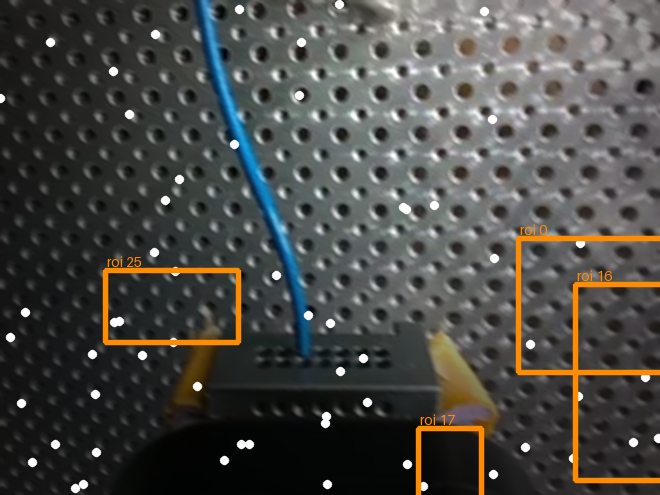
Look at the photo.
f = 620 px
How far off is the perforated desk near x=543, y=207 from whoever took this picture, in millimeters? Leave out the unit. 316
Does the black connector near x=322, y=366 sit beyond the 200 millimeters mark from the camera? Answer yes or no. No.
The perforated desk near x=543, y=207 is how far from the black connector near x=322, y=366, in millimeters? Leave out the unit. 232
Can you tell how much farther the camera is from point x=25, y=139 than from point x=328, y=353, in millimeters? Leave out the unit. 231
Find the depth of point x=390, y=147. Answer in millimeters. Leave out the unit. 316
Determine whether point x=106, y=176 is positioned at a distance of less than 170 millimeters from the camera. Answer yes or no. No.
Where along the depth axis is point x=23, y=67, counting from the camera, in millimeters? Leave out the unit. 334
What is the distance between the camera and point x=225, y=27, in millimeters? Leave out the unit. 312
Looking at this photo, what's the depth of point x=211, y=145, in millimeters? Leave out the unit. 330
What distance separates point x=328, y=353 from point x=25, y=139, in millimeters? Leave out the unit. 299
